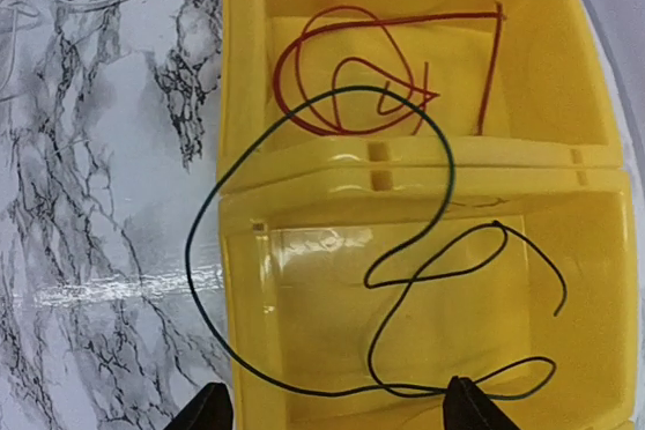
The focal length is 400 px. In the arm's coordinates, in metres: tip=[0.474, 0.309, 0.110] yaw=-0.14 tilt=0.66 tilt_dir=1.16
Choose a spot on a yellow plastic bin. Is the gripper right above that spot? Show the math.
Yellow plastic bin: at (303, 236)
Where the gripper would land: (298, 342)
Error right in the picture ≈ 0.002 m
Error up in the picture ≈ 0.053 m
Picture right, in the arm's axes = (cos(yaw), sin(yaw)) = (cos(-0.14), sin(-0.14)) = (0.990, -0.140)
Picture up, in the arm's axes = (-sin(yaw), cos(yaw)) = (0.140, 0.990)
Move = error right * picture right + error up * picture up = 0.002 * (0.990, -0.140) + 0.053 * (0.140, 0.990) = (0.009, 0.052) m
Target = tip + move = (0.474, 0.309) + (0.009, 0.052) = (0.483, 0.361) m
Length of the move = sqrt(0.009^2 + 0.052^2) = 0.053 m
Lined up (within 0.02 m)? 0.053 >= 0.02, so no
